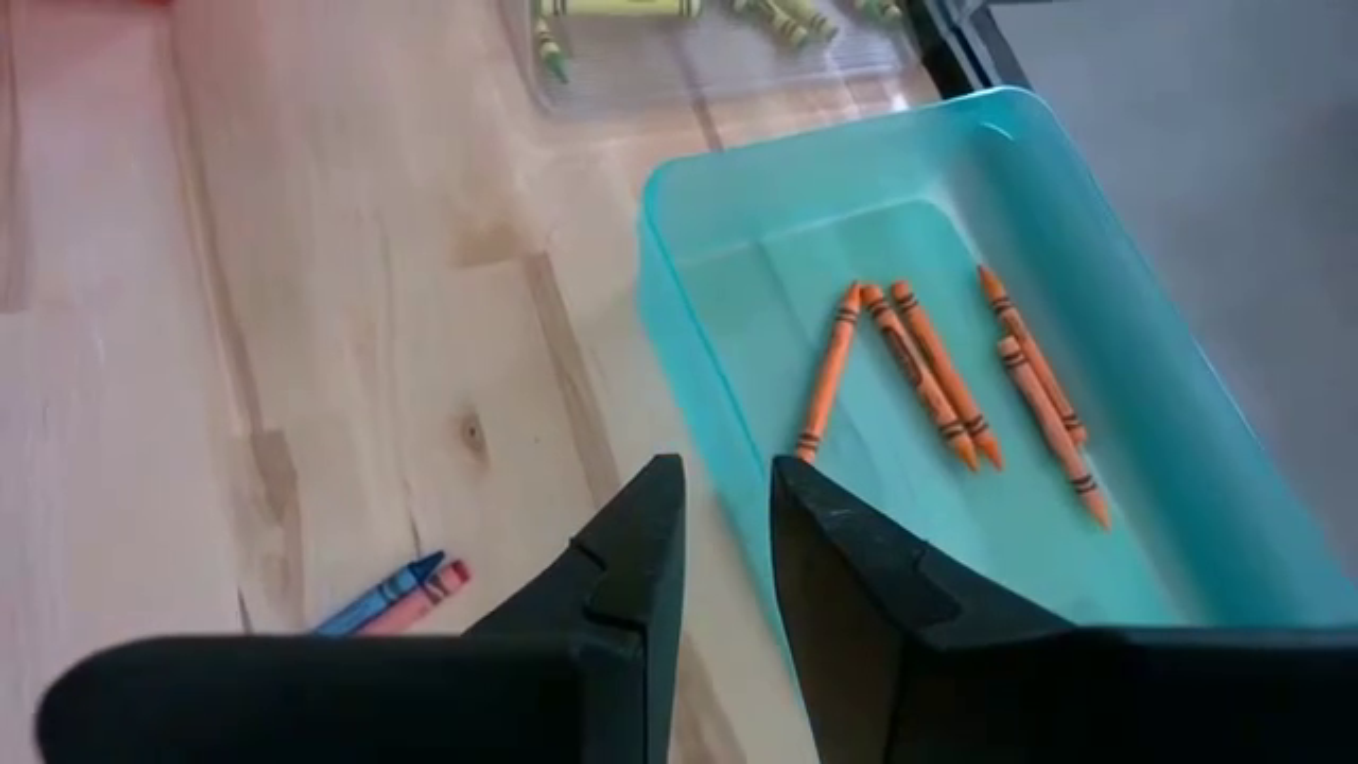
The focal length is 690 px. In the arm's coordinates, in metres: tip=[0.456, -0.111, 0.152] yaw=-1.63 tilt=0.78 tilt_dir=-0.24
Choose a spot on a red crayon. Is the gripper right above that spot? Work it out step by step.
Red crayon: pixel (419, 603)
Where the gripper would land: (627, 594)
Error right in the picture ~ -0.070 m
Error up in the picture ~ -0.005 m
Picture right, in the arm's axes = (cos(yaw), sin(yaw)) = (cos(-1.63), sin(-1.63)) = (-0.059, -0.998)
Picture up, in the arm's axes = (-sin(yaw), cos(yaw)) = (0.998, -0.059)
Move = error right * picture right + error up * picture up = -0.070 * (-0.059, -0.998) + (-0.005) * (0.998, -0.059) = (-0.001, 0.070) m
New position = tip + move = (0.456, -0.111) + (-0.001, 0.070) = (0.455, -0.041) m
Distance to move = sqrt((-0.001)**2 + 0.070**2) = 0.070 m
Lined up (within 0.02 m)? 0.070 >= 0.02, so no
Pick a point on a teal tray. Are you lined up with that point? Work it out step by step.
Teal tray: pixel (1189, 489)
Where the gripper would land: (627, 594)
Error right in the picture ~ 0.228 m
Error up in the picture ~ 0.045 m
Picture right, in the arm's axes = (cos(yaw), sin(yaw)) = (cos(-1.63), sin(-1.63)) = (-0.059, -0.998)
Picture up, in the arm's axes = (-sin(yaw), cos(yaw)) = (0.998, -0.059)
Move = error right * picture right + error up * picture up = 0.228 * (-0.059, -0.998) + 0.045 * (0.998, -0.059) = (0.031, -0.230) m
New position = tip + move = (0.456, -0.111) + (0.031, -0.230) = (0.487, -0.341) m
Distance to move = sqrt(0.031**2 + (-0.230)**2) = 0.232 m
Lined up (within 0.02 m)? 0.232 >= 0.02, so no
